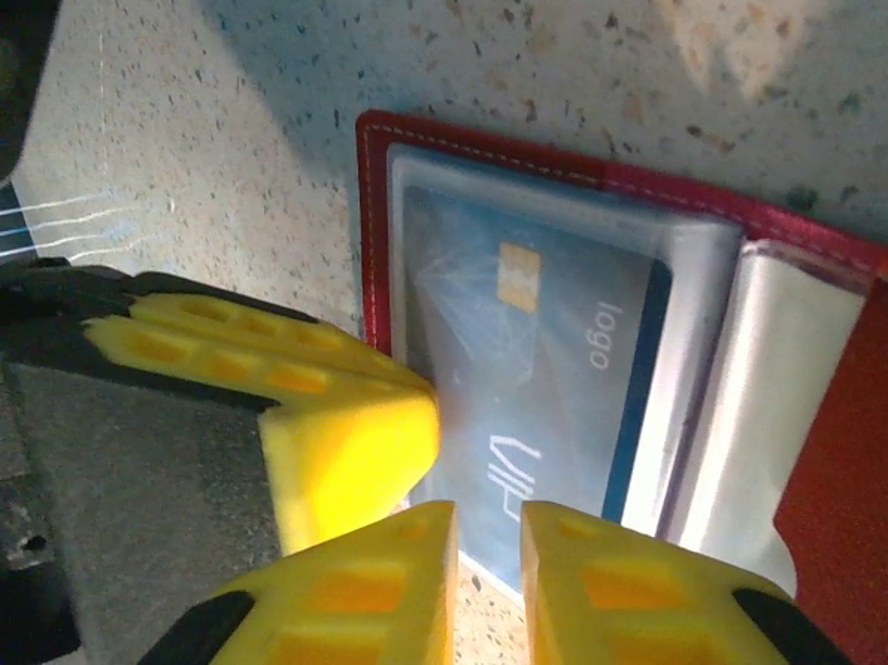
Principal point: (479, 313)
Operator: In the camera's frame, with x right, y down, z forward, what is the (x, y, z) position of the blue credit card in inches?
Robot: (0.4, 0.0, 3.9)
